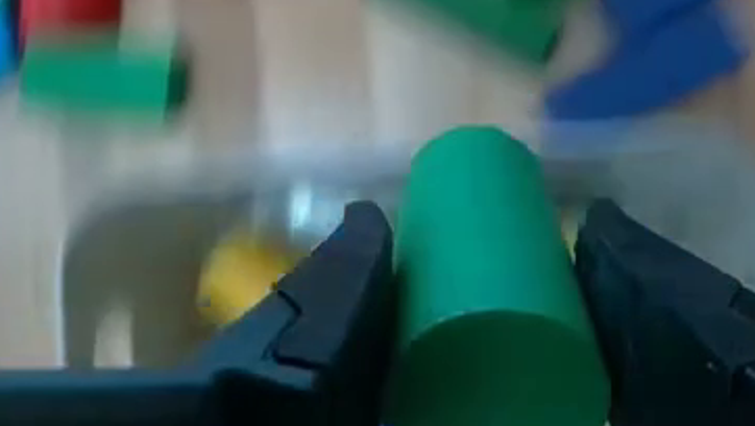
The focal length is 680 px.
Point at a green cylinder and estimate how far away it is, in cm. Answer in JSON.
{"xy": [486, 303], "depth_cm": 7.9}
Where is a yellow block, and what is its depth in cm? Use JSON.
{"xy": [238, 270], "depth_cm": 23.4}
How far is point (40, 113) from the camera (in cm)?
26.3
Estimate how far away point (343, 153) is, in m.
0.26
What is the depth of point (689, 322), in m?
0.07
